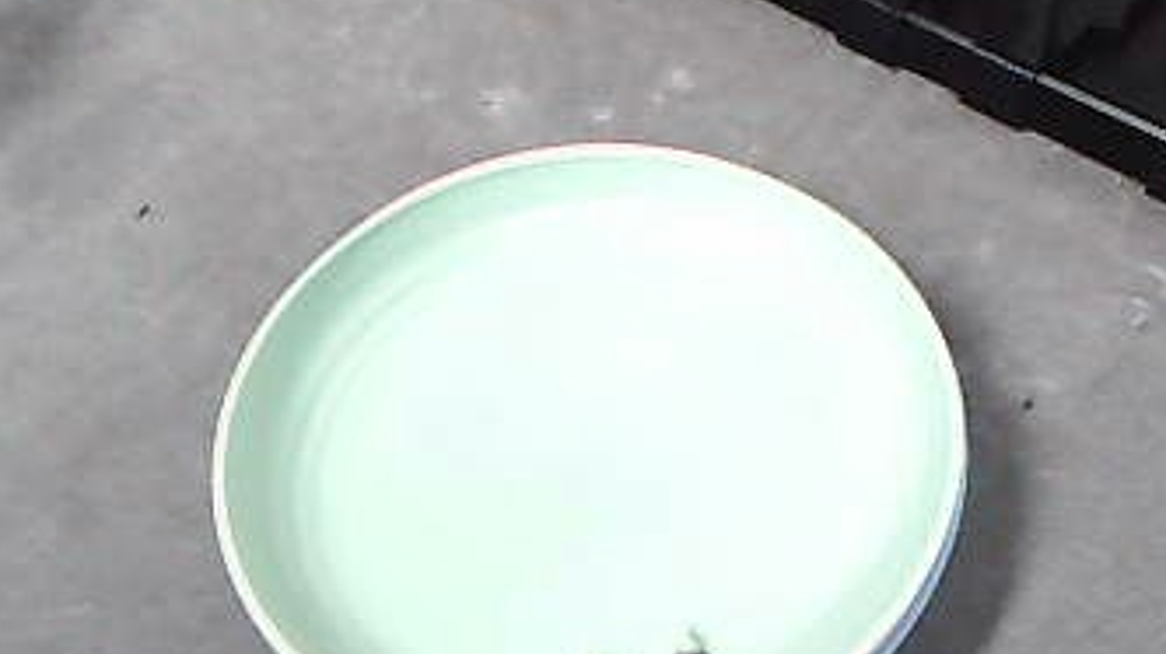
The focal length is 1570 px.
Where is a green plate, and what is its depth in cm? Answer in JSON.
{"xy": [621, 407], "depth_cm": 46.1}
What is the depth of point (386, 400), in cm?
46.6
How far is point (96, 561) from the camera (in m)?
0.464
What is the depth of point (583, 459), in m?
0.454
